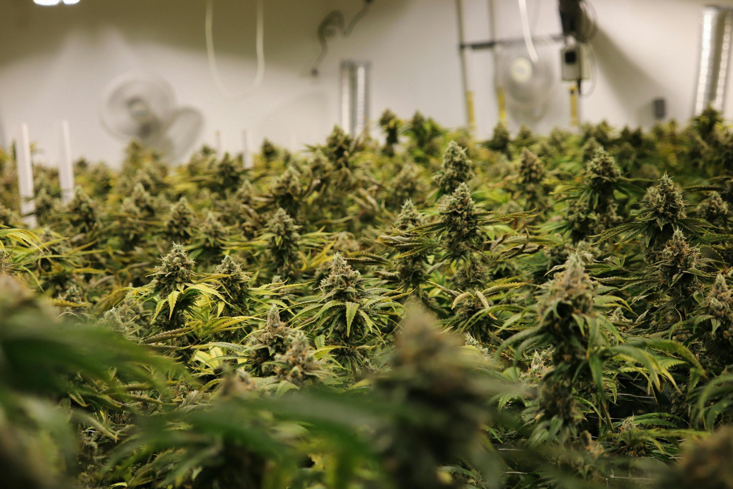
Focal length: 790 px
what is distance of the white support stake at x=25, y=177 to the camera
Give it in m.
1.76 meters.
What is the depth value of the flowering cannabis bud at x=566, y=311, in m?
0.98 meters.
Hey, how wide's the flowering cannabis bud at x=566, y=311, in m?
0.07 meters.
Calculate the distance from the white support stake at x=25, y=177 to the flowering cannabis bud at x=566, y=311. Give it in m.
1.30 meters.
